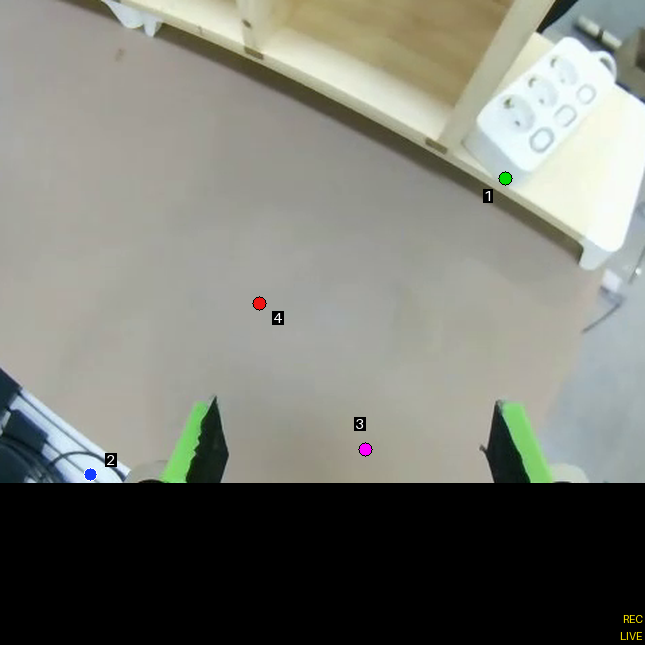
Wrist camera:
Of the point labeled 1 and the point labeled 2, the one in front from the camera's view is the point labeled 1.
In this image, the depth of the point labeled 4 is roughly 44.4 centimeters.
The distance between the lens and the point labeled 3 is 41.4 centimeters.
